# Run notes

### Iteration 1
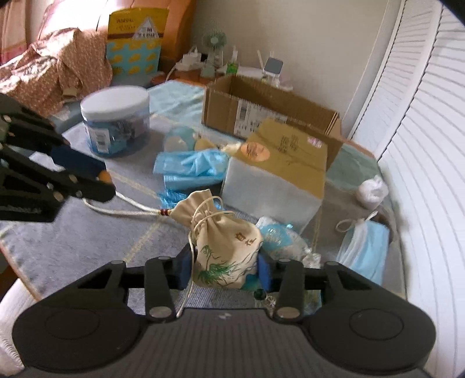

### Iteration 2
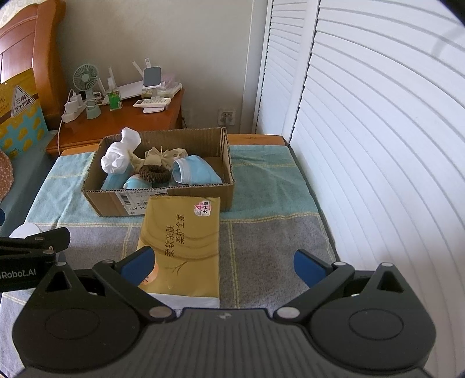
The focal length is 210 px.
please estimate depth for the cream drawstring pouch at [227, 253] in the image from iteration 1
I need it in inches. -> 5.1 inches.
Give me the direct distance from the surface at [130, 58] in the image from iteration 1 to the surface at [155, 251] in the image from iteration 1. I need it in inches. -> 34.5 inches.
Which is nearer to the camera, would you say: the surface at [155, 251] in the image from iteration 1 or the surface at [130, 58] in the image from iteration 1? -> The surface at [155, 251] in the image from iteration 1.
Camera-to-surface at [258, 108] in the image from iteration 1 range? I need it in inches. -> 11.6 inches.
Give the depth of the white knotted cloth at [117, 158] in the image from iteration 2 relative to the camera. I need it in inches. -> 11.3 inches.
